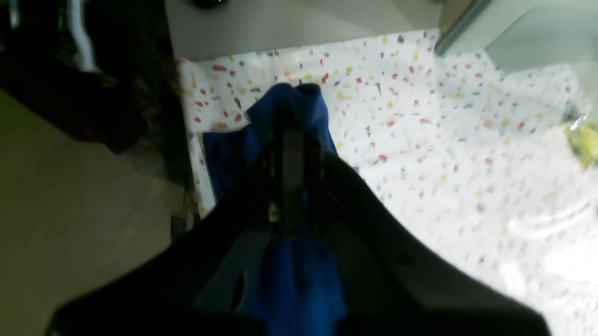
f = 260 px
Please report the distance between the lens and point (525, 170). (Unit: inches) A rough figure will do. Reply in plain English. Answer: It's 15 inches away.
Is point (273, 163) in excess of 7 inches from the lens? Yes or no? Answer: No.
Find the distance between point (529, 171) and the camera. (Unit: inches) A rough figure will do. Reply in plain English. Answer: Around 15 inches.
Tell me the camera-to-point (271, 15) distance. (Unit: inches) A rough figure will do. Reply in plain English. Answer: 16 inches.
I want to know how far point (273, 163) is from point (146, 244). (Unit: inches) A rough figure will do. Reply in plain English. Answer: Somewhere around 42 inches.
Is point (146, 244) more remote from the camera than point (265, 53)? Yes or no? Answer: Yes.
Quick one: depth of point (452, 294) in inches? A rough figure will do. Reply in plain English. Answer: Maybe 2 inches.
